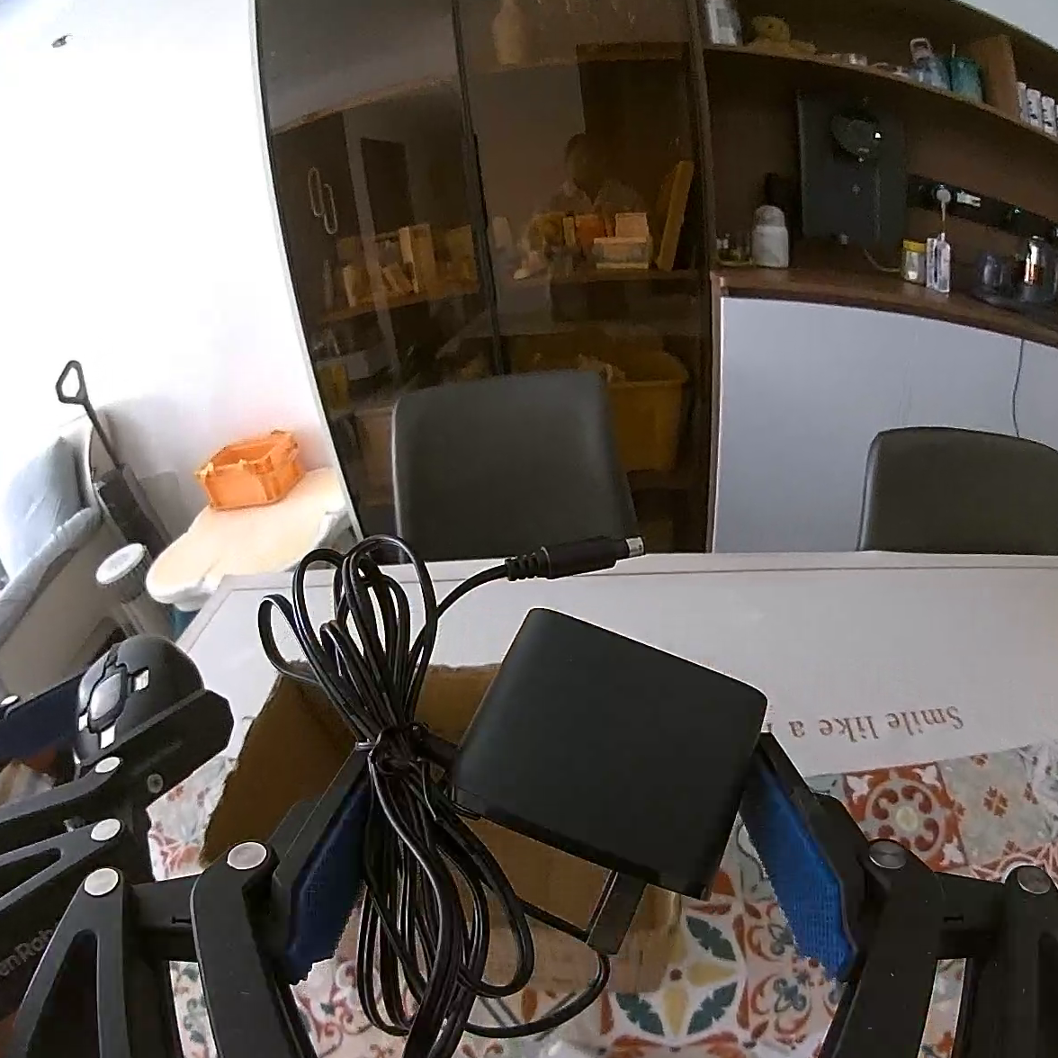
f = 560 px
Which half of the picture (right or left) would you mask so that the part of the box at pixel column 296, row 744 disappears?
left
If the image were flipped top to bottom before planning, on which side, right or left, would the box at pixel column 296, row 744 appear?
left
